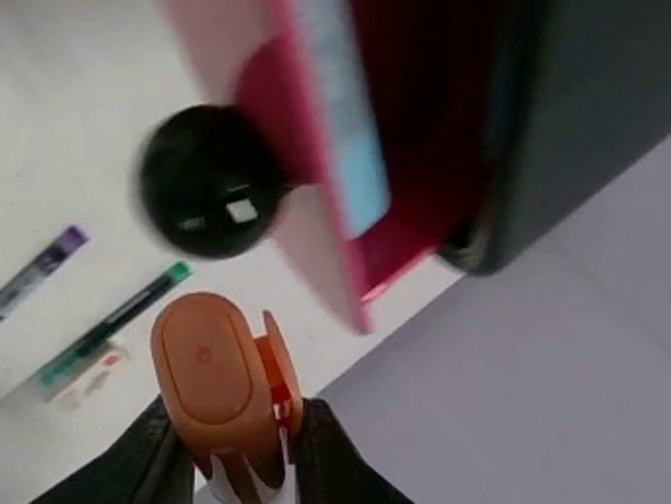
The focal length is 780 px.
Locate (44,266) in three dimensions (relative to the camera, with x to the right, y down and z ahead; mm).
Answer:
(-146, 7, 378)

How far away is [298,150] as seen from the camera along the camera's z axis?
0.451ft

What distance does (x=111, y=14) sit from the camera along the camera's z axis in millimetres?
307

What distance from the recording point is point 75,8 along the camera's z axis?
29.4 centimetres

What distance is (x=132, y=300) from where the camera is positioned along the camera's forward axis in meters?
0.463

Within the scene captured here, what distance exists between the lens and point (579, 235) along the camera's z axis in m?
0.901

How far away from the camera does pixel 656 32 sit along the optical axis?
15.9 centimetres

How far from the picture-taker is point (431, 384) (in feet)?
2.996

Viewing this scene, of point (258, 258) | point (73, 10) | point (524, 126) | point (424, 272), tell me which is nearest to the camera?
point (524, 126)

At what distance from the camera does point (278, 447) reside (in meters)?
0.119

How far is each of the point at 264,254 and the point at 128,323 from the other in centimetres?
11.2

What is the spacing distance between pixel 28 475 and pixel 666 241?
61.1 centimetres

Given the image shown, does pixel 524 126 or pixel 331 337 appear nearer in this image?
pixel 524 126

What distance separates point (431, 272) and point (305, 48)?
28.55 inches

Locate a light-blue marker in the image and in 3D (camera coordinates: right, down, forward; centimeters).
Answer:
(329, 42), at (-0.1, -3.9, 14.8)

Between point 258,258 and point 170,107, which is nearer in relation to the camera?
point 170,107

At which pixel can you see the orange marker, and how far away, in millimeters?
(217, 377), 109 millimeters

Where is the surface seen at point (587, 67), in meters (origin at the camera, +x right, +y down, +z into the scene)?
(0.046, -0.034, 0.150)

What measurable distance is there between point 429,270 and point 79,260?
0.473m
